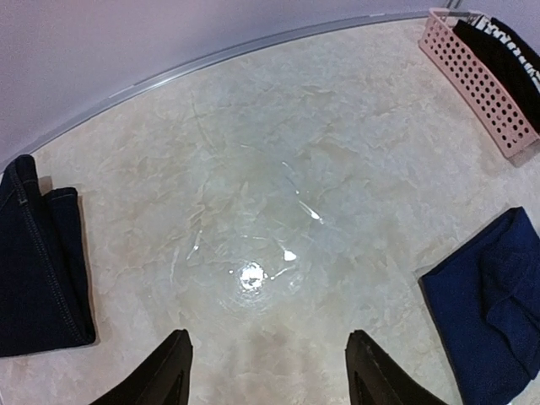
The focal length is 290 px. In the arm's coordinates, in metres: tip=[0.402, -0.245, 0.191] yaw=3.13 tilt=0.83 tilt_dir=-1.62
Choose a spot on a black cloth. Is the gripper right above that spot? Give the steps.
Black cloth: pixel (45, 315)
Spot straight below the gripper: (261, 323)
Offset right in the image: about -0.229 m
Offset up in the image: about -0.019 m (measured in the arm's xy plane; from this camera angle, the point appears above the landing spot)
Image right, in the arm's axes = (cos(yaw), sin(yaw)) = (cos(3.13), sin(3.13)) = (-1.000, 0.012)
Image up, in the arm's axes = (-sin(yaw), cos(yaw)) = (-0.012, -1.000)
Move = offset right * image right + offset up * image up = -0.229 * (-1.000, 0.012) + (-0.019) * (-0.012, -1.000) = (0.229, 0.016) m
Goal = tip + move = (0.402, -0.245) + (0.229, 0.016) = (0.631, -0.229) m
Length of the move = sqrt(0.229^2 + 0.016^2) = 0.230 m
Lined up (within 0.02 m)? 0.230 >= 0.02, so no
